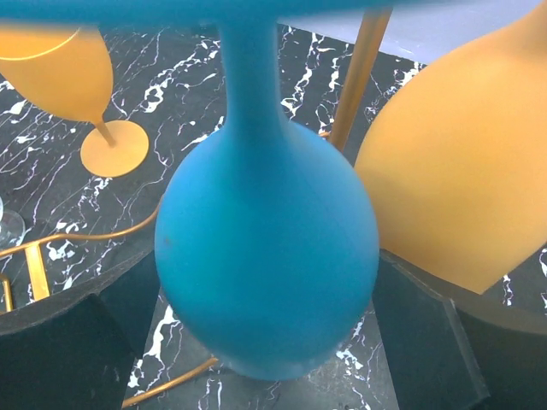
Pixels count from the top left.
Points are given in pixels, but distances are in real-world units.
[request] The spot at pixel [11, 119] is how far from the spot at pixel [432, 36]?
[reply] My estimate is 20.1 inches.
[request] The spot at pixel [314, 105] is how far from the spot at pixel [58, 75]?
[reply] My estimate is 10.7 inches.
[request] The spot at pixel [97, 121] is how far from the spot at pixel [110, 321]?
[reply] My estimate is 12.0 inches.
